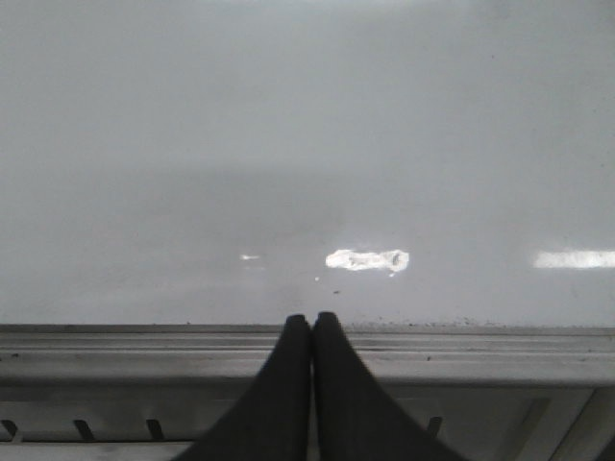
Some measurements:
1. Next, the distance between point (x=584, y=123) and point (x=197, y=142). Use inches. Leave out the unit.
5.7
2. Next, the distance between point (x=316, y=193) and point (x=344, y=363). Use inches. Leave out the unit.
3.8
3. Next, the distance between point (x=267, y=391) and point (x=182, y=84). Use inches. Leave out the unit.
5.3
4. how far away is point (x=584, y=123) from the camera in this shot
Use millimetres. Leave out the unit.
179
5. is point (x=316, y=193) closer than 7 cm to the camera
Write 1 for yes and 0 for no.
0
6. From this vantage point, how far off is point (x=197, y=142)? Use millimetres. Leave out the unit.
177
